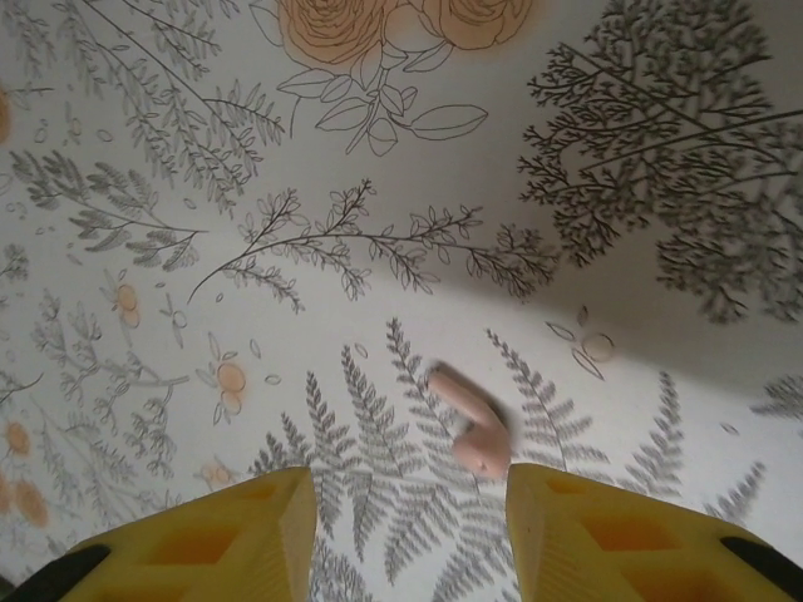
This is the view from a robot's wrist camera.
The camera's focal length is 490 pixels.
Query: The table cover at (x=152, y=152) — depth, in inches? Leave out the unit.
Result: 6.8
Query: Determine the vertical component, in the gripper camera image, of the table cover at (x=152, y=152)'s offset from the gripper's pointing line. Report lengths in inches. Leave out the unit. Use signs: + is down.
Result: -1.8
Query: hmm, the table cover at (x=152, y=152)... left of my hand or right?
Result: left
